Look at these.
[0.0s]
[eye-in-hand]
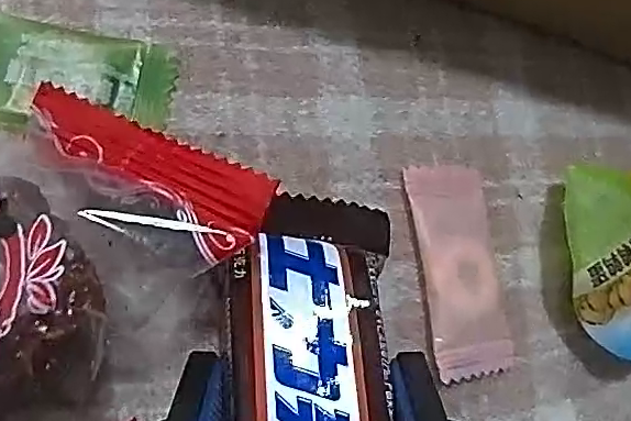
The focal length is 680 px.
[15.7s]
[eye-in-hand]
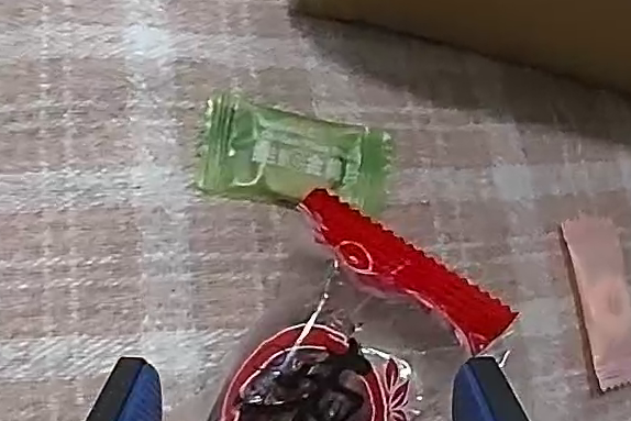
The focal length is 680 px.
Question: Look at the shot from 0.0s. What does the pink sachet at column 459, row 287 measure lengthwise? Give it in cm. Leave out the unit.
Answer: 5.0

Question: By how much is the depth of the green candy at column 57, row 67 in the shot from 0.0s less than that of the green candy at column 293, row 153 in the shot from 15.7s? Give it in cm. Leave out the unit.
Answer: 3.8

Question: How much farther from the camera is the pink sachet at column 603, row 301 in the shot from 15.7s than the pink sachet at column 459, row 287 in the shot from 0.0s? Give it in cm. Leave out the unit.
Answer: 2.8

